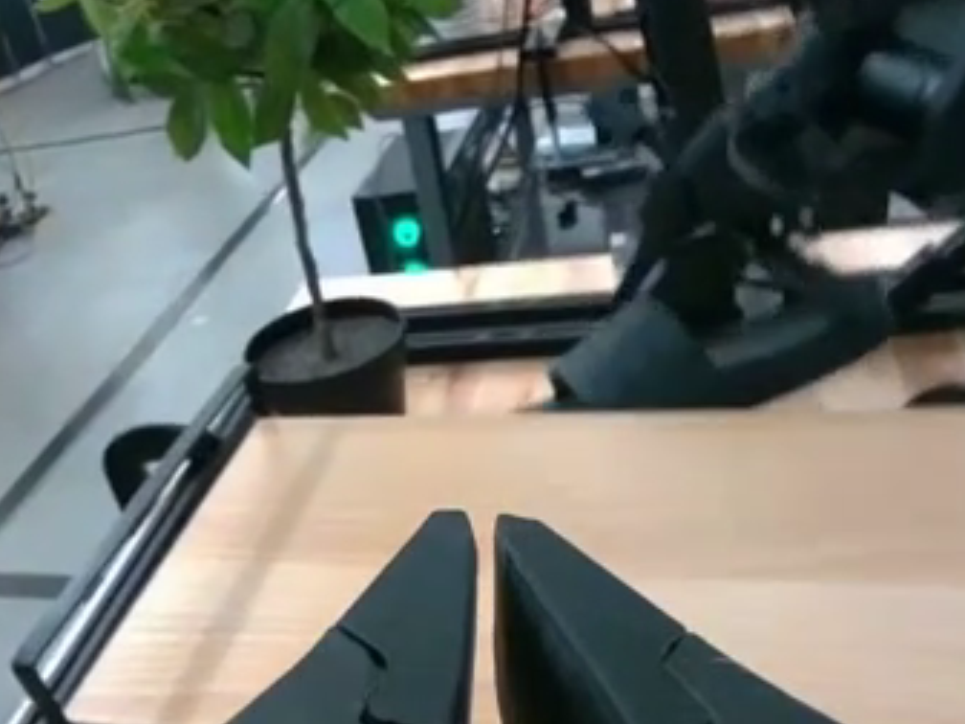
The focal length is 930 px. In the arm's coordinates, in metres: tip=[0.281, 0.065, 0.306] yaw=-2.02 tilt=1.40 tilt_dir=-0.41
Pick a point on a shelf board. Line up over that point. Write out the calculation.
Shelf board: pixel (722, 550)
Going straight down, the gripper lands: below the picture
Error right in the picture ≈ 0.070 m
Error up in the picture ≈ 0.194 m
Picture right, in the arm's axes = (cos(yaw), sin(yaw)) = (cos(-2.02), sin(-2.02)) = (-0.434, -0.901)
Picture up, in the arm's axes = (-sin(yaw), cos(yaw)) = (0.901, -0.434)
Move = error right * picture right + error up * picture up = 0.070 * (-0.434, -0.901) + 0.194 * (0.901, -0.434) = (0.144, -0.147) m
New position = tip + move = (0.281, 0.065) + (0.144, -0.147) = (0.425, -0.082) m
Length of the move = sqrt(0.144^2 + (-0.147)^2) = 0.206 m
Lined up before moving (within 0.02 m)? 0.206 >= 0.02, so no
